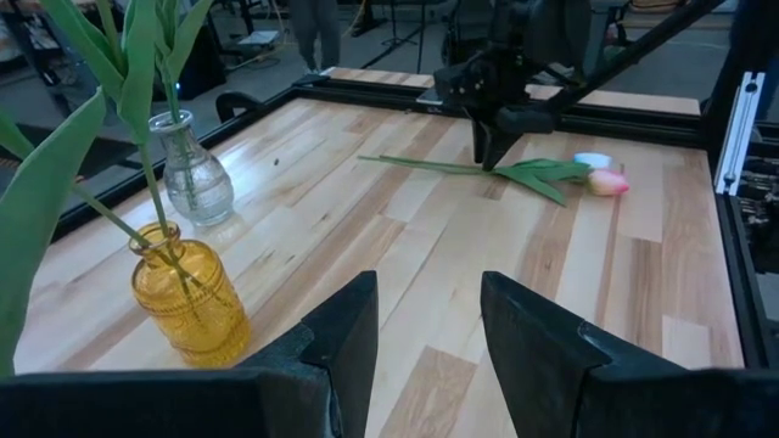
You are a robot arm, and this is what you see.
> If the robot collected items in top-down order as shown in the photo, which of the yellow vase at pixel (185, 292) or the large green leaf at pixel (85, 37) would be collected later?
[A] the large green leaf
[B] the yellow vase
[B]
> Hit the yellow vase at pixel (185, 292) from its left side, as seen in the image: would it move toward the picture's middle?
[A] no
[B] yes
[B]
> If this photo were flipped left-to-right, on which side would the large green leaf at pixel (85, 37) appear, left or right?
[A] left
[B] right
[B]
